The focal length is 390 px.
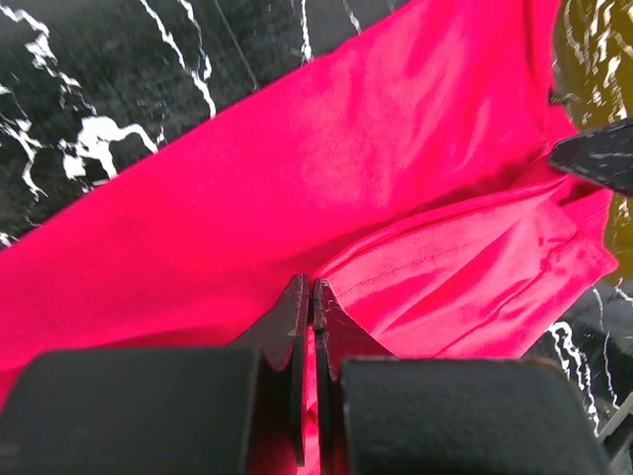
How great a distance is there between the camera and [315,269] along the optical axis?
0.171 meters

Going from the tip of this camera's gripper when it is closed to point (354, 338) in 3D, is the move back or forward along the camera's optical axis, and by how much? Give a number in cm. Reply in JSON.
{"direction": "back", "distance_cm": 6.0}

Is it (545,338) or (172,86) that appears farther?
(545,338)

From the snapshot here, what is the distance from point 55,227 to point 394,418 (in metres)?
0.136

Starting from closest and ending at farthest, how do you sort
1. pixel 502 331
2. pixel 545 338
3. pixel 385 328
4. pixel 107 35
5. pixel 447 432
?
pixel 447 432
pixel 107 35
pixel 385 328
pixel 502 331
pixel 545 338

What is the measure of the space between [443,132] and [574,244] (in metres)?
0.134

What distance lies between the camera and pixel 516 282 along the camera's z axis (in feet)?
0.761

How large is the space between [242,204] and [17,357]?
9.2 cm

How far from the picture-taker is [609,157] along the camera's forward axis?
7.04 inches

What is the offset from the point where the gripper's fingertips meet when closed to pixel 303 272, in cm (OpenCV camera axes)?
(-0.5, -0.6, 2.0)

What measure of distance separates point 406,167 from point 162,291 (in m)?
0.121

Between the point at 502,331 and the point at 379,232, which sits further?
the point at 502,331

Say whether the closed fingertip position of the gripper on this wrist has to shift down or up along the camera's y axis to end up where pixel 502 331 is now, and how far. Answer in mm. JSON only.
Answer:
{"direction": "down", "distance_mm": 36}

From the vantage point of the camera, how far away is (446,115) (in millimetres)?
189

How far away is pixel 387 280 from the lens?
0.182 m

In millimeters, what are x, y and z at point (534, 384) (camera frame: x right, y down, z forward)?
(19, 12, 33)

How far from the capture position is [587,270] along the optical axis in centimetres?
25.6

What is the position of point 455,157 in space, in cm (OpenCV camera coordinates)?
(7.0, -4.2, 19.5)

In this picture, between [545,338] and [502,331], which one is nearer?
[502,331]

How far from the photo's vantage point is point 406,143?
181 mm

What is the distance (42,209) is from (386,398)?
14.2cm

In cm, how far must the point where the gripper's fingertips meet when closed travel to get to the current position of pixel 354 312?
3.8

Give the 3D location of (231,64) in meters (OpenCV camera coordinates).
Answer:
(-0.034, -0.069, 0.151)

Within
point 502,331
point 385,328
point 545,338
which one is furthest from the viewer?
point 545,338

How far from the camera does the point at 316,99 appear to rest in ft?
0.523

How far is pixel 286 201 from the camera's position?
0.162 m

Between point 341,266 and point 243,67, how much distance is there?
9.1 cm
